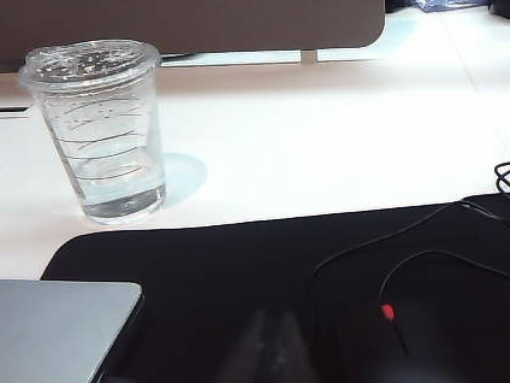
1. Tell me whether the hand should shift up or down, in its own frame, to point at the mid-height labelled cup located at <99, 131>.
Shift down.
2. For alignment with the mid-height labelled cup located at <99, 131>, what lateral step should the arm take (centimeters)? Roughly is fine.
16 centimeters to the left, roughly.
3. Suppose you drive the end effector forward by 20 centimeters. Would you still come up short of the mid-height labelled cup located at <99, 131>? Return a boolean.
True
